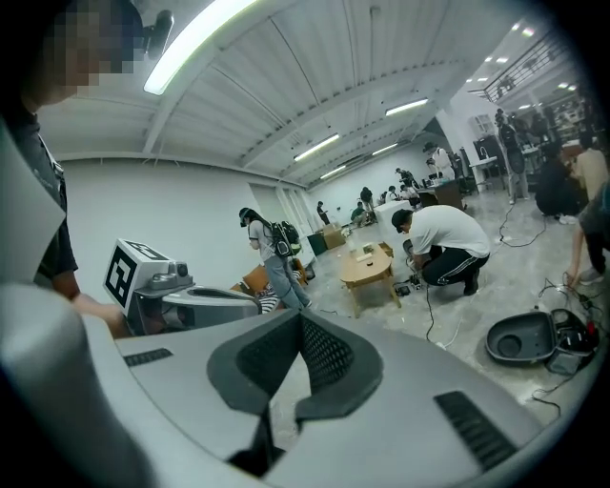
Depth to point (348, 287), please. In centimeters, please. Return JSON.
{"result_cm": 125.5}
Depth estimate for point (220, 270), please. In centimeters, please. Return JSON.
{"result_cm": 183.1}
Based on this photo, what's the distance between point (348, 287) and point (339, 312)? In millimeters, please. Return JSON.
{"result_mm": 447}
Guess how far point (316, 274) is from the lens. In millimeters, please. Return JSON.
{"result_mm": 2926}
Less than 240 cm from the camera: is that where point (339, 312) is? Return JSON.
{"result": true}
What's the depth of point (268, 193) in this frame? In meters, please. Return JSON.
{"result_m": 4.081}
